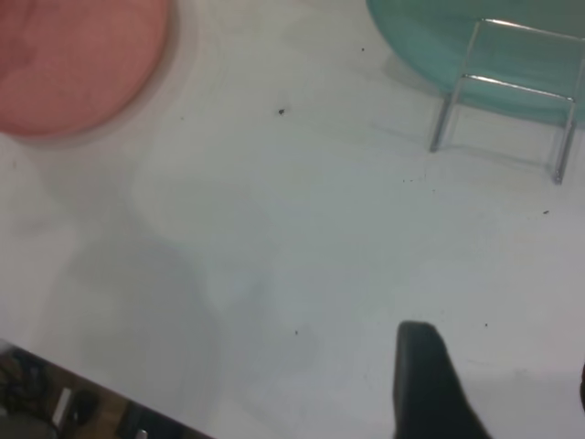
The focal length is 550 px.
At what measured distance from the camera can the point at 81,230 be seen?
460 millimetres

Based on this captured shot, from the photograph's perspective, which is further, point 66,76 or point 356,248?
point 66,76

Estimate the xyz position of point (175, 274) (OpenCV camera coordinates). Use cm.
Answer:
(-8.6, 3.9, 42.9)

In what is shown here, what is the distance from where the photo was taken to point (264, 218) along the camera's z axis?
1.396 ft

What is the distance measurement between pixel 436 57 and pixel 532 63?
0.06m

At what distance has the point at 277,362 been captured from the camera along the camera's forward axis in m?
0.39

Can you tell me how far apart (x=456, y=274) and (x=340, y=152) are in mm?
126

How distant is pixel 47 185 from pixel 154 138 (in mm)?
101

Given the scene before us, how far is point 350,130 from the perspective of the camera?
431 millimetres

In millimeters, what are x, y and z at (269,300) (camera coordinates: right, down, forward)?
(-13, 56, 406)

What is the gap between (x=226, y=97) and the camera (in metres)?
0.47

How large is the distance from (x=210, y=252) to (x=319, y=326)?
0.335 ft

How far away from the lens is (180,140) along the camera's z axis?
463mm

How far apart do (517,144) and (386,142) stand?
0.09 metres

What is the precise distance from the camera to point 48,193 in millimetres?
478

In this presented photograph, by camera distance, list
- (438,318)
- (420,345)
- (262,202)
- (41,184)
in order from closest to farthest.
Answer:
(420,345) → (438,318) → (262,202) → (41,184)

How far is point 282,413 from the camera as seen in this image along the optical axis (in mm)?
380

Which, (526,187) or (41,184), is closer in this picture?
(526,187)

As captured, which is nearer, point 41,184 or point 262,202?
point 262,202

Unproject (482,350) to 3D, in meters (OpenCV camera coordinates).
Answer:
(0.126, 0.082, 0.363)

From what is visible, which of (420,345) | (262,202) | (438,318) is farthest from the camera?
(262,202)

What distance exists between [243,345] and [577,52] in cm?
30.3

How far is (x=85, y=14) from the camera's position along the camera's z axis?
0.52 metres
